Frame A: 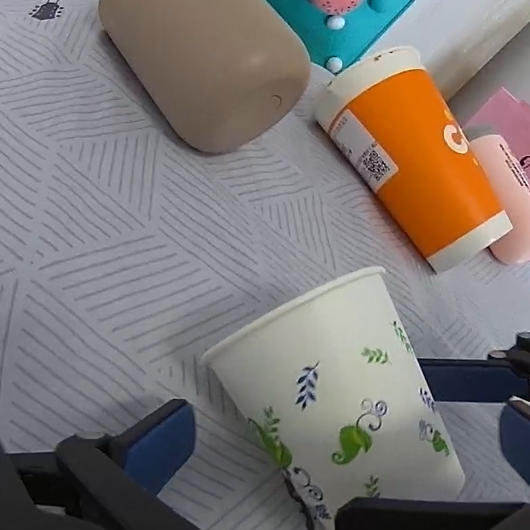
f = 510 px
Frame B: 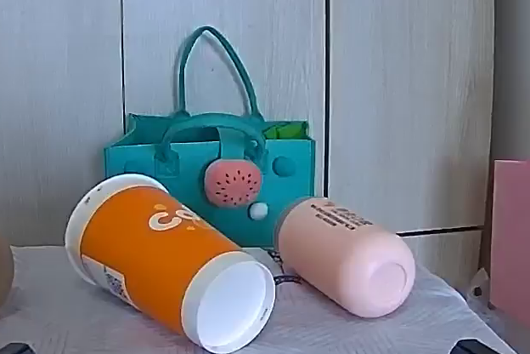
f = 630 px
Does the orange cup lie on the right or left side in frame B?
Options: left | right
left
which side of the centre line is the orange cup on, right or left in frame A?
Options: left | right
right
